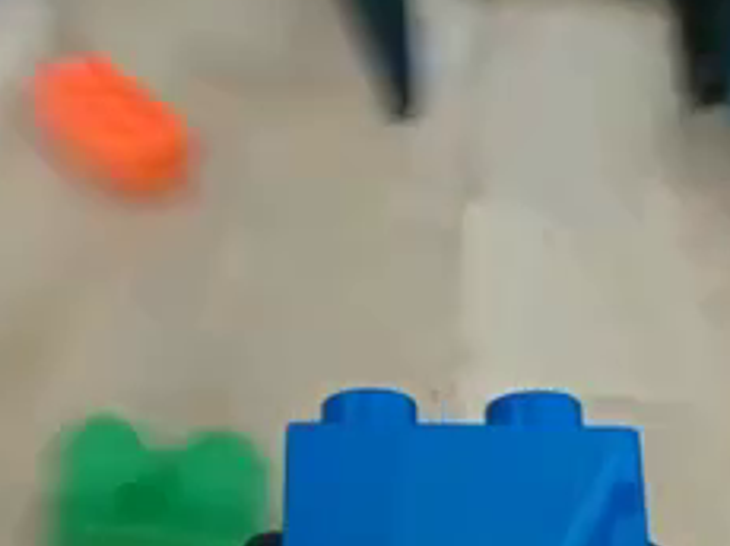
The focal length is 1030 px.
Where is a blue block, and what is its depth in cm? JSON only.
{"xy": [461, 525], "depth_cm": 8.3}
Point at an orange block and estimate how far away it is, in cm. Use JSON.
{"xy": [109, 125], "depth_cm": 39.1}
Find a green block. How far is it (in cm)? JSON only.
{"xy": [153, 506], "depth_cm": 28.3}
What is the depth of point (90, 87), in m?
0.402
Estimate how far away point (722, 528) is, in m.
0.334
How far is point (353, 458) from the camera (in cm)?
8.5
